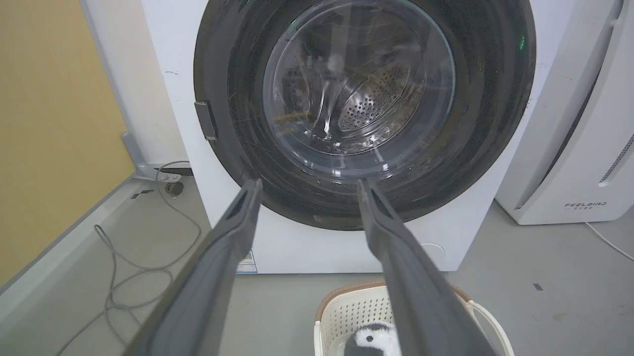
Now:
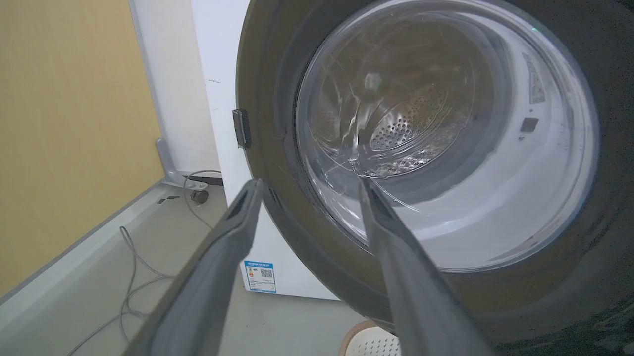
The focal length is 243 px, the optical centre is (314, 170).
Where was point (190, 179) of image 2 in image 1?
[162, 171]
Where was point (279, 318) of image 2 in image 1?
[262, 295]
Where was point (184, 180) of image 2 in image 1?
[155, 173]
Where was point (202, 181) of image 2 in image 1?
[175, 173]
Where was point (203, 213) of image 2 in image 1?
[180, 205]
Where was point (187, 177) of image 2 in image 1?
[159, 169]
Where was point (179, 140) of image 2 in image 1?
[146, 133]
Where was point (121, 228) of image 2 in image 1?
[95, 227]
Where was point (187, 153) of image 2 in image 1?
[156, 145]
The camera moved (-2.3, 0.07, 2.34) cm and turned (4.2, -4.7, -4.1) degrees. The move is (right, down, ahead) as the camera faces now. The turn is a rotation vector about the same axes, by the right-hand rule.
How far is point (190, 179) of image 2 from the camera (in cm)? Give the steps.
In image 1: (162, 171)
Lens distortion: small
Without the rotation = (162, 171) rotated by (-4.2, 4.7, 4.1) degrees = (188, 179)
Disparity in x = 188 - 190 = -2 px, too small to triangulate
Depth ≈ 109.8 cm
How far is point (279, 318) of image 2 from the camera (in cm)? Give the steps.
In image 1: (262, 295)
Lens distortion: small
Without the rotation = (262, 295) rotated by (-4.2, 4.7, 4.1) degrees = (271, 313)
Disparity in x = 271 - 279 = -8 px, too small to triangulate
Depth ≈ 58.2 cm
